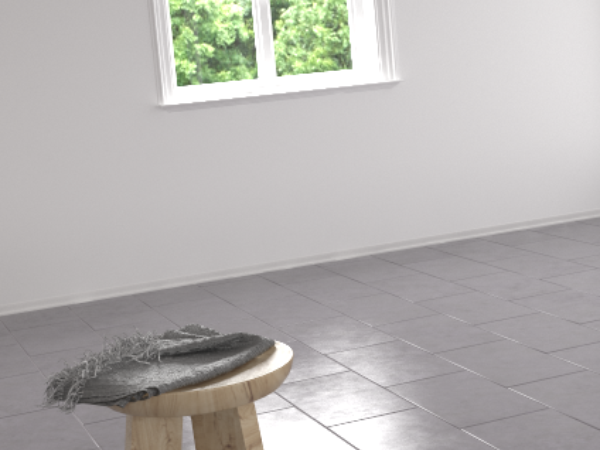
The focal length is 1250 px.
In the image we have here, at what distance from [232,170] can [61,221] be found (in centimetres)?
84

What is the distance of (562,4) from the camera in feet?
21.5

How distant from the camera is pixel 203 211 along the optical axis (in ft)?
19.6

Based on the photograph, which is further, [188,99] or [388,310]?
[188,99]

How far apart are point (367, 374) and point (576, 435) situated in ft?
3.10

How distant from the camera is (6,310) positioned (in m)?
5.68

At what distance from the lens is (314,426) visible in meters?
3.70

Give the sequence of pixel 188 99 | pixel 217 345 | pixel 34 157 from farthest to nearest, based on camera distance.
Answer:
pixel 188 99
pixel 34 157
pixel 217 345

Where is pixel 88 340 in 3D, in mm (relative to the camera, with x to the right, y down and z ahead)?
(-838, 456, 5048)

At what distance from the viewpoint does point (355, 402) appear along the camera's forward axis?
3894mm

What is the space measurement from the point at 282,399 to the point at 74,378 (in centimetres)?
148

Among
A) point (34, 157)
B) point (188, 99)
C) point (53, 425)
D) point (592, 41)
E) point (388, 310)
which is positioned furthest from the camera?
point (592, 41)

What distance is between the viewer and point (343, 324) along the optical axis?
4.90 metres

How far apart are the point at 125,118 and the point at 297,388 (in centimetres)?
211

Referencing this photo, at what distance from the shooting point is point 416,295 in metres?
5.30

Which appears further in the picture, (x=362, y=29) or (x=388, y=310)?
(x=362, y=29)

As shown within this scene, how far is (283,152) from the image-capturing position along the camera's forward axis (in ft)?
19.9

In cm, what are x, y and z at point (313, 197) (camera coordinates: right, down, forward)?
(7, -14, 616)

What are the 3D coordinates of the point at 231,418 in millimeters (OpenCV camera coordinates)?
(-140, 395, 2597)

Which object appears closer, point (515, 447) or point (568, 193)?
point (515, 447)

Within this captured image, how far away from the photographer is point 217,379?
2588mm

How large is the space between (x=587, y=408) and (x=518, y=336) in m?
0.87

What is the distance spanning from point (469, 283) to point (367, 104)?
4.02ft
